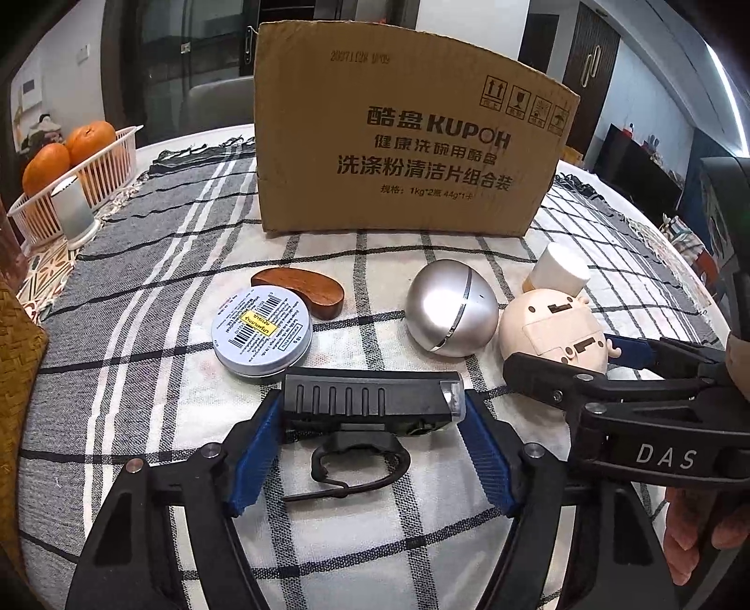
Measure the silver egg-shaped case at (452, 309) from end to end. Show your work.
Real size ≈ 5.0 cm
Endpoints: (406, 294), (498, 325)
Apparent size = √((498 − 406)² + (325 − 294)²) = 97 px
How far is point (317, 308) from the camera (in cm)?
14.9
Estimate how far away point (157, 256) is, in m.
0.17
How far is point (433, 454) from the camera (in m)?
0.11
